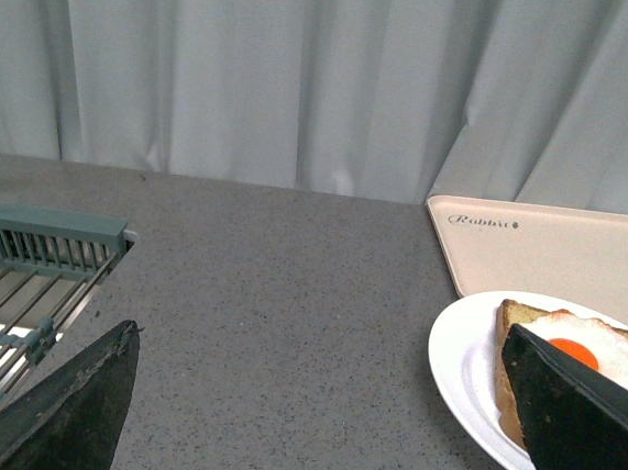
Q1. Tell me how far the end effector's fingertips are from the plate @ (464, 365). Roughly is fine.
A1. Around 33 cm, I'd say.

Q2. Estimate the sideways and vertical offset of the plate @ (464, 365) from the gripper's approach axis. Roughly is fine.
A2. Move 16 cm to the right and 20 cm down.

